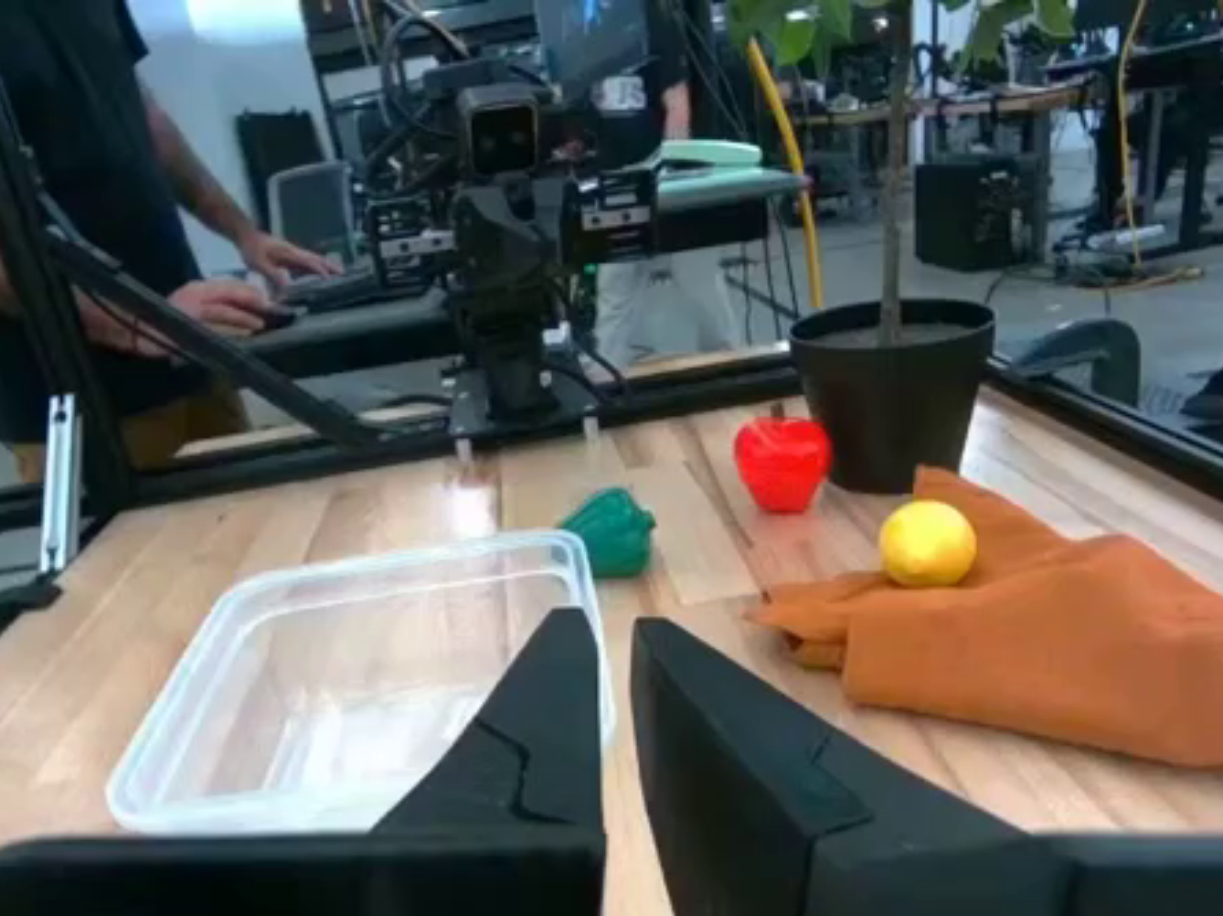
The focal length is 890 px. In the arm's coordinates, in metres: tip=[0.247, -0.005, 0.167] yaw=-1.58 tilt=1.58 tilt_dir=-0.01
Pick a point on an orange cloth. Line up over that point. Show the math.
Orange cloth: at (1081, 648)
Where the gripper would land: below the picture
Offset right in the picture ~ 0.180 m
Offset up in the picture ~ 0.197 m
Picture right, in the arm's axes = (cos(yaw), sin(yaw)) = (cos(-1.58), sin(-1.58)) = (-0.009, -1.000)
Picture up, in the arm's axes = (-sin(yaw), cos(yaw)) = (1.000, -0.009)
Move = offset right * picture right + offset up * picture up = 0.180 * (-0.009, -1.000) + 0.197 * (1.000, -0.009) = (0.195, -0.182) m
Goal = tip + move = (0.247, -0.005) + (0.195, -0.182) = (0.442, -0.187) m
Length of the move = sqrt(0.195**2 + (-0.182)**2) = 0.267 m
Lined up before the move (within 0.02 m)? 0.267 >= 0.02, so no
